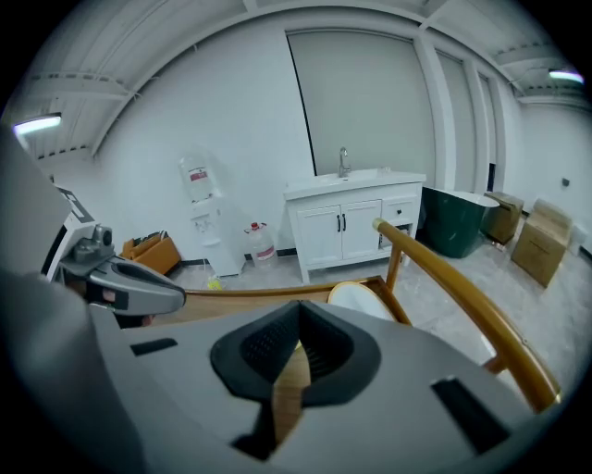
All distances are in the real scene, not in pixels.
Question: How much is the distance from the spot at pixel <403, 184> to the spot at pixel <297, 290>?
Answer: ~96.3 cm

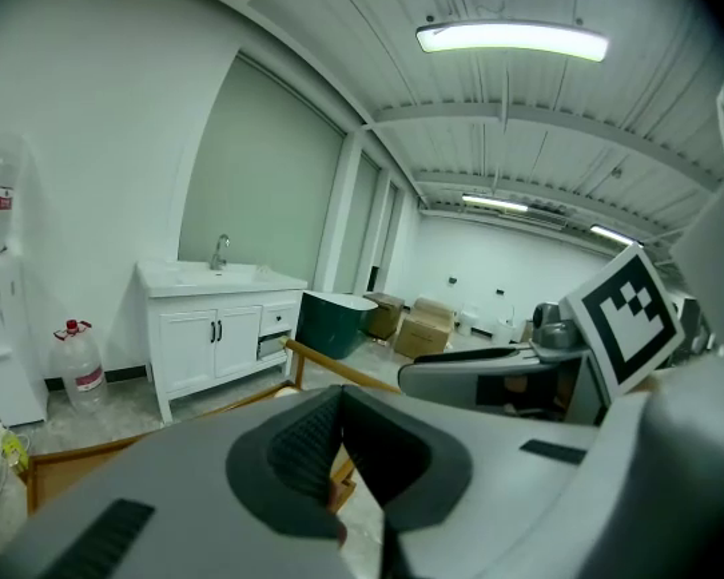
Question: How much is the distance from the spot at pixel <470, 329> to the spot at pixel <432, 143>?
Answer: ~360.3 cm

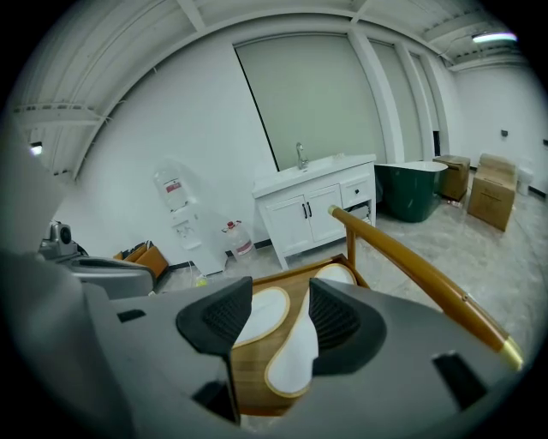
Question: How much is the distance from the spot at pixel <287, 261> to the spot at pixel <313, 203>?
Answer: ~67.0 cm

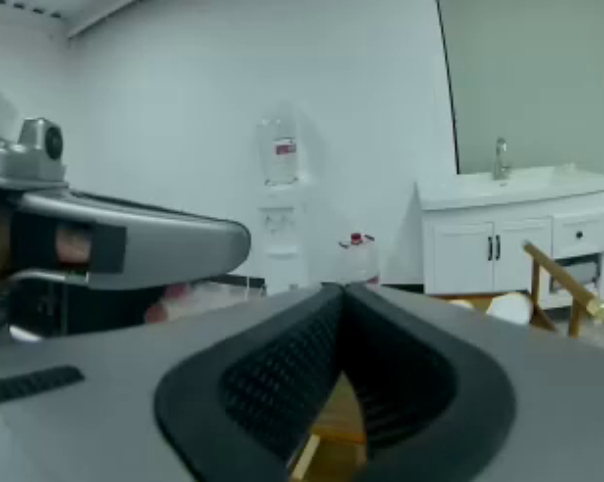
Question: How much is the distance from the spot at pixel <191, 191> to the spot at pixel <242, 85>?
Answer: ~100.6 cm

